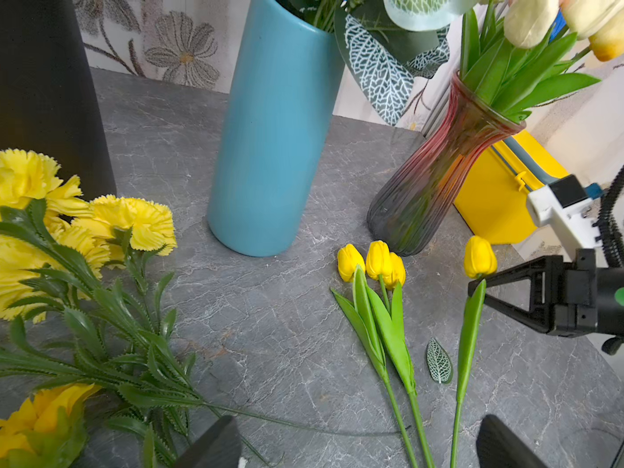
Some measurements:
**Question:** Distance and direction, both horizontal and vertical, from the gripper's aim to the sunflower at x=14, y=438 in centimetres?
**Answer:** Left: 15.6 cm, then down: 4.0 cm

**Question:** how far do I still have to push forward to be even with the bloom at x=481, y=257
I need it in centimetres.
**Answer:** 21.9 cm

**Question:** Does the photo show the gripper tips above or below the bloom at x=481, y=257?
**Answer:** Below

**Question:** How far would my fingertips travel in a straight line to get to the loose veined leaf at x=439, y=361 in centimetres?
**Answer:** 28.7 cm

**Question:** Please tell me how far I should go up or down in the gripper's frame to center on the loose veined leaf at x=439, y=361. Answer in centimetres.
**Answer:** Down: 17.2 cm

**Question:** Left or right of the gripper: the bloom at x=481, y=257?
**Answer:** Right

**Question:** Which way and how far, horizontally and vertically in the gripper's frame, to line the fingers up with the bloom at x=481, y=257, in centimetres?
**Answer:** Right: 13.3 cm, then down: 4.9 cm

